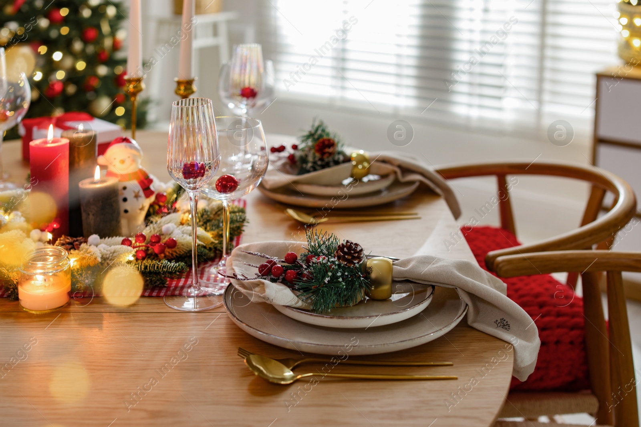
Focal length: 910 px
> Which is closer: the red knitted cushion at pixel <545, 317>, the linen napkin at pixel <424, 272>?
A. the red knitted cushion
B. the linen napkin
B
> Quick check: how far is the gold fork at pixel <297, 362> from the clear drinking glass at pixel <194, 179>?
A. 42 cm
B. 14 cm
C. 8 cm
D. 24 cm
D
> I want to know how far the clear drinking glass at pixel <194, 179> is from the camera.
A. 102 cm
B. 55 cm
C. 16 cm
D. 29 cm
A
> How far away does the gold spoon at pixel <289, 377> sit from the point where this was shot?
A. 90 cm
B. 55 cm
A
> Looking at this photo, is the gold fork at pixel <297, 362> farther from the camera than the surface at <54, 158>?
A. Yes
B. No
B
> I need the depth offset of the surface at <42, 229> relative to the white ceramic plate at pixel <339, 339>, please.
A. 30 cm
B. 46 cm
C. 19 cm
C
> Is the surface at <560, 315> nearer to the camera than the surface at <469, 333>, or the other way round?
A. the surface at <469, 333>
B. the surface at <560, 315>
A
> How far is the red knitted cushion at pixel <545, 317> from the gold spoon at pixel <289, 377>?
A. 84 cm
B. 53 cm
B
